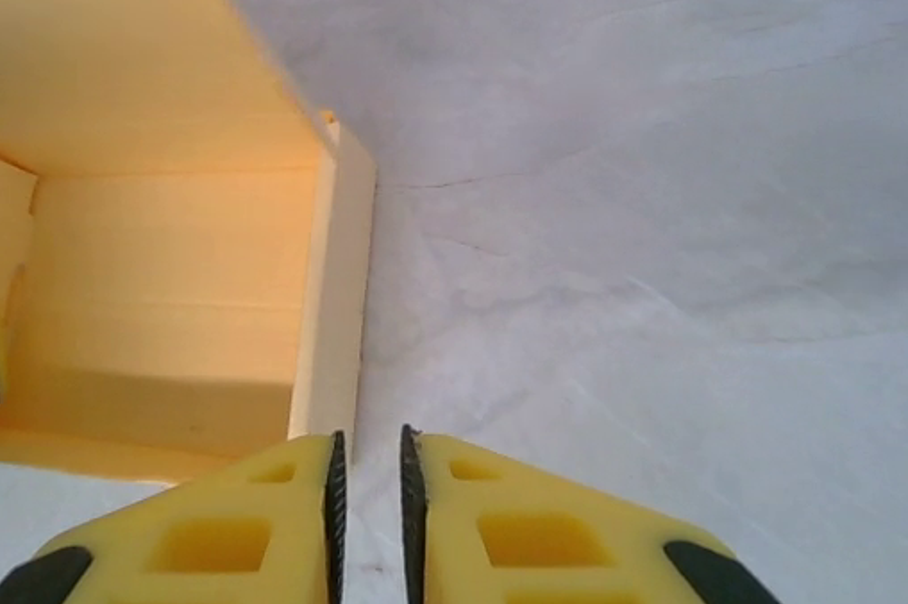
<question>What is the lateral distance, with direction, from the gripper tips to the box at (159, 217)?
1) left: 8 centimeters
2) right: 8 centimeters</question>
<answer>1) left: 8 centimeters</answer>
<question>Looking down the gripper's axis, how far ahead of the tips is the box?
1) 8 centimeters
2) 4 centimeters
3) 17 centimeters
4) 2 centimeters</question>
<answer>3) 17 centimeters</answer>
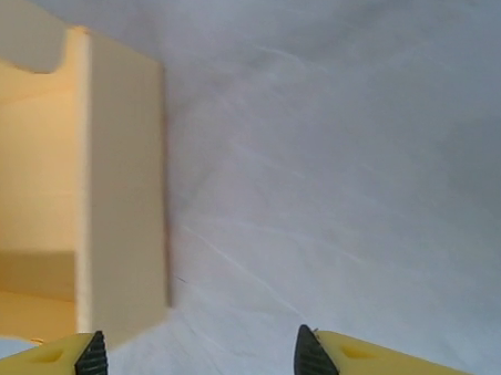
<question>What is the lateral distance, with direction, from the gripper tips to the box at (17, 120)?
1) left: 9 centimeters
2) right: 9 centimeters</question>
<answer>1) left: 9 centimeters</answer>
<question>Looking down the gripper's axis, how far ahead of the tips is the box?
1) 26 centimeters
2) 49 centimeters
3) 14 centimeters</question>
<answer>3) 14 centimeters</answer>
